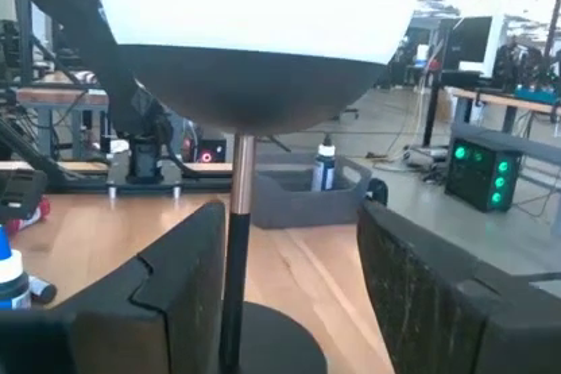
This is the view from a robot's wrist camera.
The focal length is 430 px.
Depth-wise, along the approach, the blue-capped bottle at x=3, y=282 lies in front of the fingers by 17.2 centimeters.
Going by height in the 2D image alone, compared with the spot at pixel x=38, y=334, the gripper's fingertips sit higher.
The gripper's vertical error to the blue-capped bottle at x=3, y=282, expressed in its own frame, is 14.9 centimeters down.
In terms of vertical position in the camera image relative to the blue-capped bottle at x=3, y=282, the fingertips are further up.
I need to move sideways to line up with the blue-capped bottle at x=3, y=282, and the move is 19.5 centimeters to the left.
